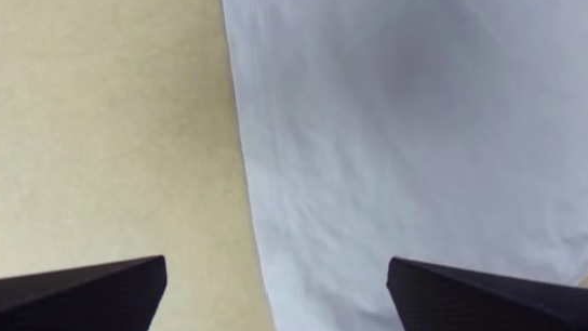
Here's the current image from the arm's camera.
Question: depth of the t-shirt @ x=454, y=90
Answer: 23.5 cm.

Question: depth of pixel x=295, y=274
Answer: 20.1 cm.

Question: depth of pixel x=154, y=58
Answer: 19.0 cm.

Question: depth of pixel x=143, y=277
Answer: 8.7 cm.

Question: depth of pixel x=84, y=187
Answer: 17.7 cm.

Question: depth of pixel x=214, y=312
Answer: 18.9 cm.

Question: Along the viewing direction, how far away is pixel x=104, y=217?
Answer: 17.8 cm.

Question: Work out how far pixel x=178, y=40 is from the camera's viewpoint.
Answer: 19.4 cm.

